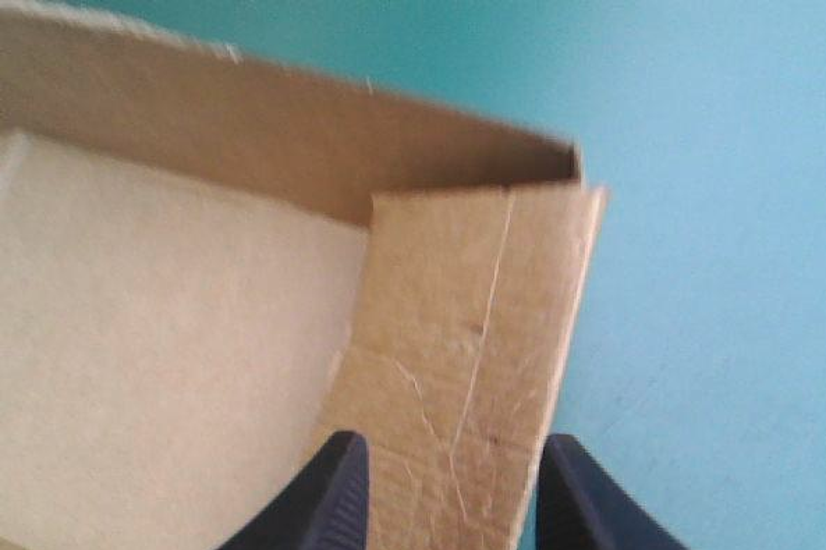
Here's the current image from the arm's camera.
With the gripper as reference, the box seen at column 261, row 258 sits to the left.
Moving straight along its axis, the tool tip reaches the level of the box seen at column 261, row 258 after 18.6 centimeters.
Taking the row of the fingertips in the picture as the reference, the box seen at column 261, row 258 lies above it.
